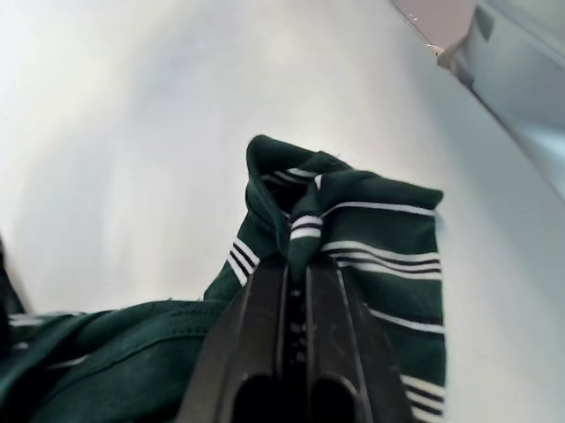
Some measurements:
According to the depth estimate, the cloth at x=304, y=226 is 3.4 in from the camera.
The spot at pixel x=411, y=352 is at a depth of 3.2 in.
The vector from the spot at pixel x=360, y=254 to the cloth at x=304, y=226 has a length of 0.9 in.
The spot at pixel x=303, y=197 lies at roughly 3.8 in from the camera.
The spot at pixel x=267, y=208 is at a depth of 3.7 in.
